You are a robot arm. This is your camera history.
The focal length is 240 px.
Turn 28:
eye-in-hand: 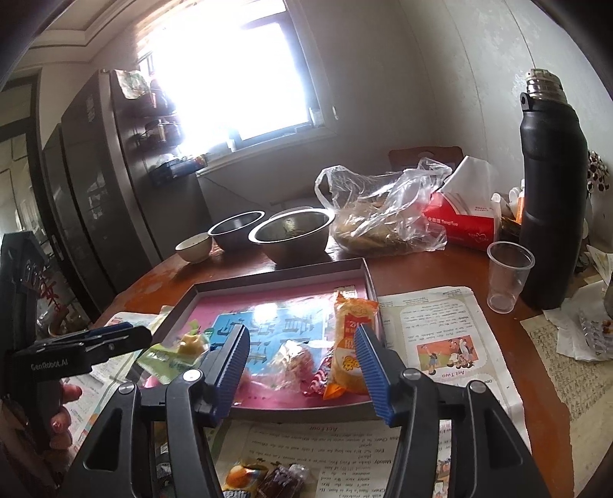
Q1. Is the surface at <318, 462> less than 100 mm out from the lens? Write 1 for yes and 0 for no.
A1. 0

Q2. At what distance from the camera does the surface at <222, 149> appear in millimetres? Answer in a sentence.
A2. Along the camera's viewing axis, the surface at <222, 149> is 1296 mm out.

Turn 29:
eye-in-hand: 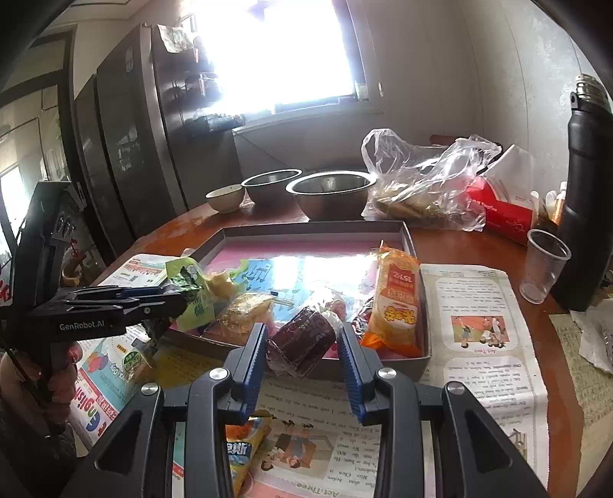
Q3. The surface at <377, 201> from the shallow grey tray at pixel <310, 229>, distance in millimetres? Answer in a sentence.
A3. The segment joining the surface at <377, 201> and the shallow grey tray at pixel <310, 229> has a length of 151 mm.

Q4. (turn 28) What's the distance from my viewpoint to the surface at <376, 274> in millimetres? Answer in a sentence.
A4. In camera coordinates, the surface at <376, 274> has a depth of 362 mm.

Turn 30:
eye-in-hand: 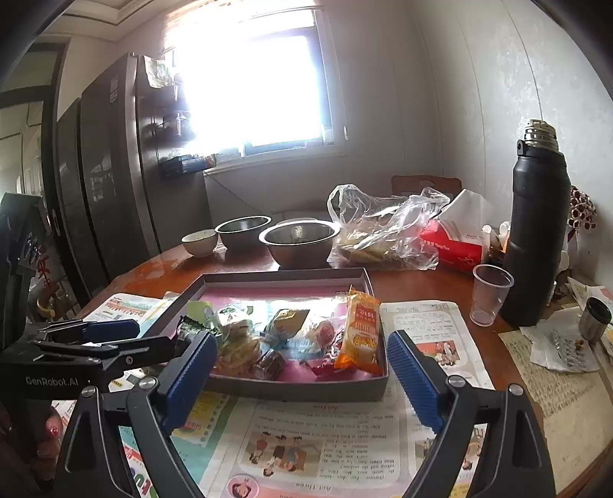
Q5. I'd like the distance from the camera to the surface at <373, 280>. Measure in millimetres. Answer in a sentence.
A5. The estimated depth of the surface at <373, 280> from the camera is 420 mm.

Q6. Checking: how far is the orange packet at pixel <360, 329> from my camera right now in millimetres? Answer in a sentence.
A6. From the viewpoint of this photo, the orange packet at pixel <360, 329> is 222 mm away.

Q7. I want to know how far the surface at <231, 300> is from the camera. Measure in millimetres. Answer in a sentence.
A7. In this image, the depth of the surface at <231, 300> is roughly 383 mm.

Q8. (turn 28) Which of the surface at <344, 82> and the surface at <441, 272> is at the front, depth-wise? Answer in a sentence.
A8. Of the surface at <441, 272> and the surface at <344, 82>, the one nearer the lens is the surface at <441, 272>.

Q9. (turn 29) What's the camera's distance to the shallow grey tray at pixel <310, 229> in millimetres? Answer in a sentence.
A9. The shallow grey tray at pixel <310, 229> is at a depth of 352 mm.

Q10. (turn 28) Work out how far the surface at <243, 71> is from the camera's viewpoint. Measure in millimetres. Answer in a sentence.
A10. The distance between the lens and the surface at <243, 71> is 1042 mm.

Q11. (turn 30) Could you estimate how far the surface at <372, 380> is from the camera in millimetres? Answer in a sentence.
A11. The depth of the surface at <372, 380> is 182 mm.

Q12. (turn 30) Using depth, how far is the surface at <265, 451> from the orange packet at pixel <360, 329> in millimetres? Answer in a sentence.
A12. From the surface at <265, 451> to the orange packet at pixel <360, 329> it is 149 mm.

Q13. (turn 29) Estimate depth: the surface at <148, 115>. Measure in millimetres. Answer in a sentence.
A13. Measured from the camera, the surface at <148, 115> is 674 mm away.

